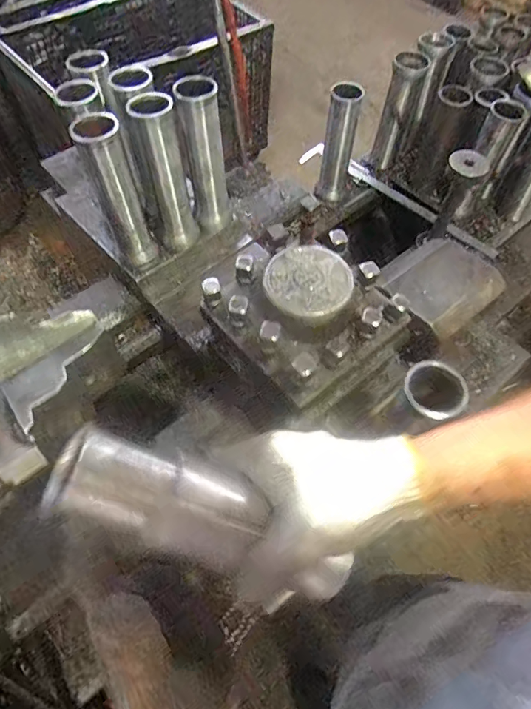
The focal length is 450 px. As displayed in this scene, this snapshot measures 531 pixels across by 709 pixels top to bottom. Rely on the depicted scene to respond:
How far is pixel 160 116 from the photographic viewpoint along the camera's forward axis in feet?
1.643

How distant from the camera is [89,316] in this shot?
0.451 m

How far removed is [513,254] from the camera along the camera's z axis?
2.778 feet

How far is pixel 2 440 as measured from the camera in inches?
15.28

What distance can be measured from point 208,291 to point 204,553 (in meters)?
0.245

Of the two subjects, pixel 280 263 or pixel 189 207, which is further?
pixel 189 207

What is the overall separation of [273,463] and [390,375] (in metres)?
0.286

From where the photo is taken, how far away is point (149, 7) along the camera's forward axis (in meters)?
1.809

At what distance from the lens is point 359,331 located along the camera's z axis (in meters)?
0.414

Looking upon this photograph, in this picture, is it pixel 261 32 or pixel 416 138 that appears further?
pixel 261 32

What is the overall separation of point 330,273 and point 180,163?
0.274 meters

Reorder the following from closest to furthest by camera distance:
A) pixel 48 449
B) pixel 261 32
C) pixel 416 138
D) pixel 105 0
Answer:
pixel 48 449 < pixel 416 138 < pixel 261 32 < pixel 105 0

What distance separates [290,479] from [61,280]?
1367 millimetres

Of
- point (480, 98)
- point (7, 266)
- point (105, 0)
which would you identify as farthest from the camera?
point (105, 0)

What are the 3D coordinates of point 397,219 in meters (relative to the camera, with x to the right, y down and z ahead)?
(0.273, -0.280, 0.931)

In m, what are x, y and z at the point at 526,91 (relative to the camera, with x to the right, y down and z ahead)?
(0.388, -0.390, 0.666)

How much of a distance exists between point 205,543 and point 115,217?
0.438m

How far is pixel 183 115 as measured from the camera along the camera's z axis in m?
0.521

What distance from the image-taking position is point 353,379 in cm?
48.7

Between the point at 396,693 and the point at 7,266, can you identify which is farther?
the point at 7,266

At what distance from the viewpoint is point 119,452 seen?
0.800ft

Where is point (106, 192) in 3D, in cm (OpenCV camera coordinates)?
(-18.7, -19.0, 52.7)

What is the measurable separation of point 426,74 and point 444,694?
832mm
